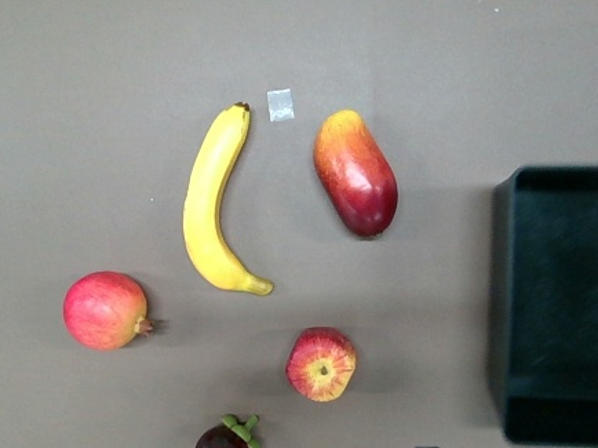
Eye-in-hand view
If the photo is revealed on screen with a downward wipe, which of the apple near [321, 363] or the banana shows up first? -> the banana
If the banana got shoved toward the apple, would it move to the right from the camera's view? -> yes
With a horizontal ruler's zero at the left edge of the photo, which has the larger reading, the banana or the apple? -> the apple
